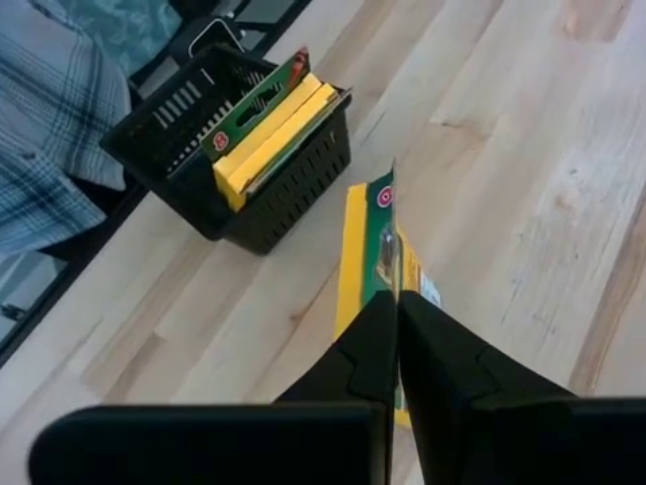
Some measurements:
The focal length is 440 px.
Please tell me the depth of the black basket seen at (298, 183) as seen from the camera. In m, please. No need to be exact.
0.26 m.
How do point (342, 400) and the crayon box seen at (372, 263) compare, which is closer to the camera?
Point (342, 400).
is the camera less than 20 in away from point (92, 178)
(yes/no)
No.
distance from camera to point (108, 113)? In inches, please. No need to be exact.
37 in.
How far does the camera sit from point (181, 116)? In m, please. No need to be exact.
0.34 m.
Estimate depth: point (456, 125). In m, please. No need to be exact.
0.28 m.
